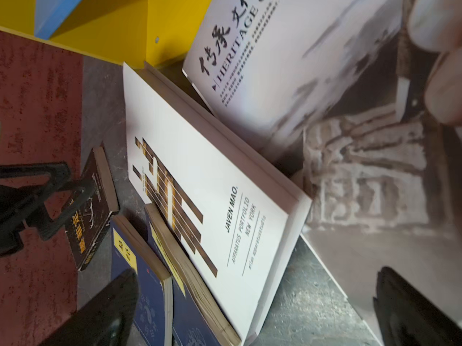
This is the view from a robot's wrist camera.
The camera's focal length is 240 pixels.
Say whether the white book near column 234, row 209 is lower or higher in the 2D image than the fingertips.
higher
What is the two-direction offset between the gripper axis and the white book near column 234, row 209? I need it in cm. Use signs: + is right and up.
(-1.5, -3.1)
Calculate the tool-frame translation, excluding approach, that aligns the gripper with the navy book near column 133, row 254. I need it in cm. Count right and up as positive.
(-17.7, -20.2)
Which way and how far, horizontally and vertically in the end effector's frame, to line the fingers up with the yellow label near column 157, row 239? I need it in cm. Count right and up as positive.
(-12.4, -14.9)
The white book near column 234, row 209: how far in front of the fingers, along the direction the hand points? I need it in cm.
7.9
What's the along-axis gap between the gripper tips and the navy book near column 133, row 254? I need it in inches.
7.4
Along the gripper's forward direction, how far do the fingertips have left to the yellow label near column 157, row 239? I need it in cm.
16.5
